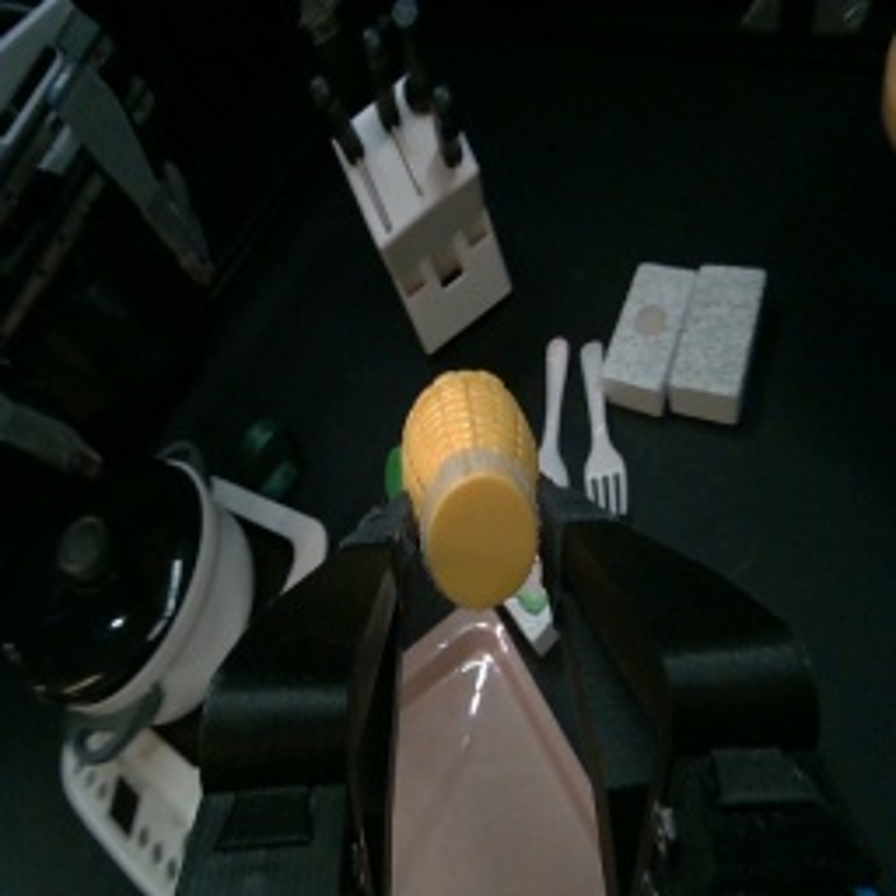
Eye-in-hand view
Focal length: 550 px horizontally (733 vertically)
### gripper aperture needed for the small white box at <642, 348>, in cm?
3.7

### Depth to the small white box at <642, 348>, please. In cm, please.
32.8

